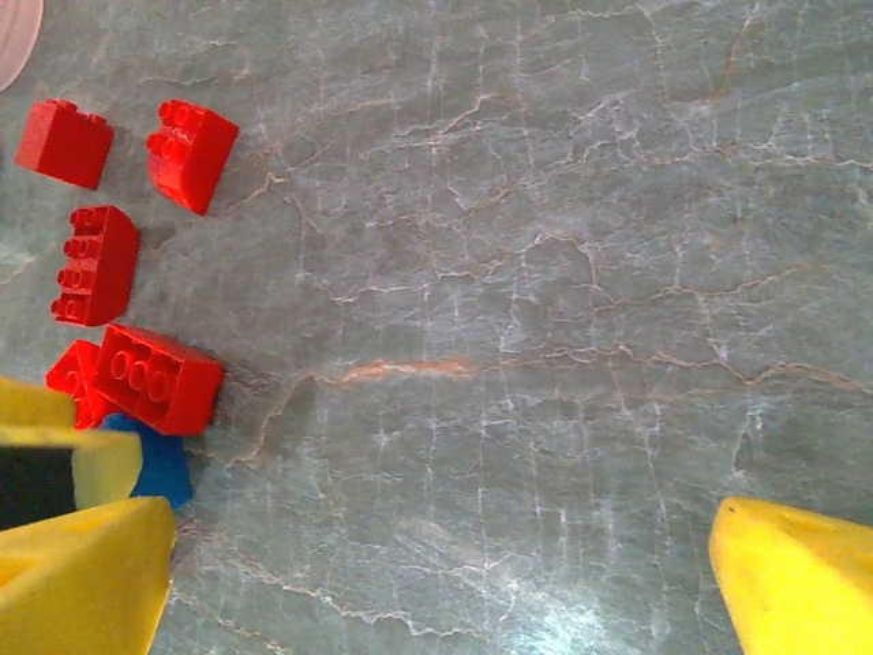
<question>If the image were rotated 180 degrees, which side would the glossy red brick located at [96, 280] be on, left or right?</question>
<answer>right</answer>
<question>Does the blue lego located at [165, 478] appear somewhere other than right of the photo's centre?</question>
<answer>yes</answer>
